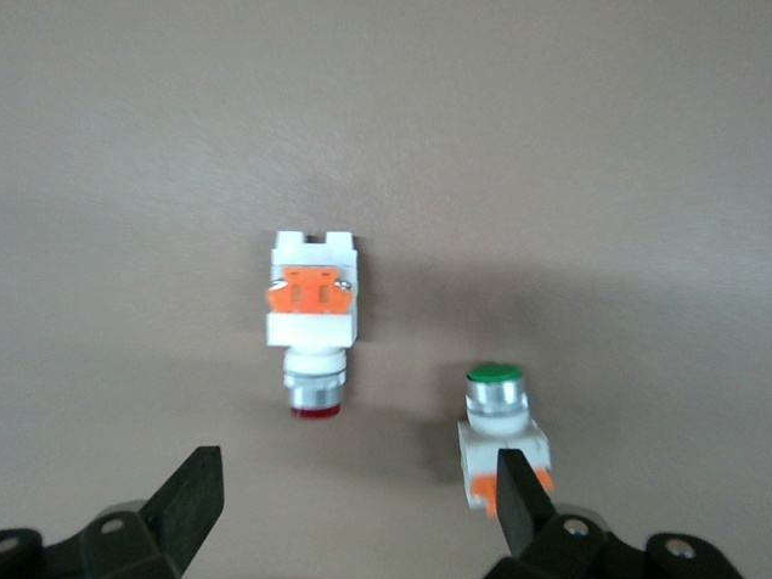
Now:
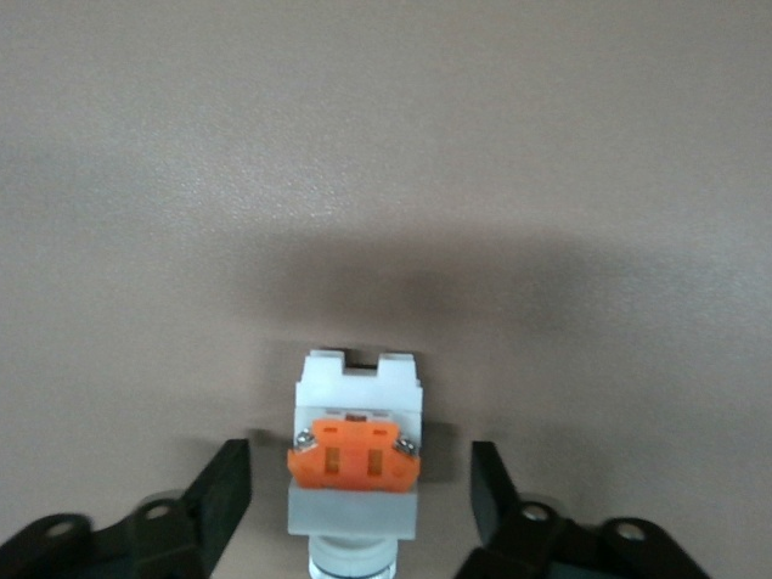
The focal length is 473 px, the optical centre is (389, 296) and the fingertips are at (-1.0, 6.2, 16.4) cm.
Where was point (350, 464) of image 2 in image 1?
[307, 296]
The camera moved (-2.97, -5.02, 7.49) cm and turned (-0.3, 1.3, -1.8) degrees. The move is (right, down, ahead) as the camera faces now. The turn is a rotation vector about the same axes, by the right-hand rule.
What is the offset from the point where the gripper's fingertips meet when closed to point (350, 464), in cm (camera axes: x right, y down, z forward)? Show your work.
Match in image 1: (307, 296)
Lens distortion: small
Corrected for the turn = (307, 296) rotated by (0.3, -1.3, 1.8) degrees = (296, 291)
Disparity in y = 291 − 464 = -173 px
Pixels from centre = 291 − 296 = -5 px
Depth = (focal length × move down − pixels from centre × move ahead) ÷ disparity = (473 × (-5.02) − (-5) × 7.49) ÷ (-173) = (-2374.46 − (-37.45)) ÷ (-173) = -2337.01 ÷ (-173) = 13.5 cm
Right of the camera = (x − centre x) × depth ÷ focal length = (350 − 389) × 13.5 ÷ 473 = -1.1 cm
Down from the camera = (y − centre y) × depth ÷ focal length = (464 − 296) × 13.5 ÷ 473 = 4.8 cm
From the fingertips = (right, down, depth) − fingertips = (-1.1, 4.8, 13.5) − (-1.0, 6.2, 16.4) = (-0.1, -1.4, -2.9) cm
Would closing now pinch that exact spot? maybe
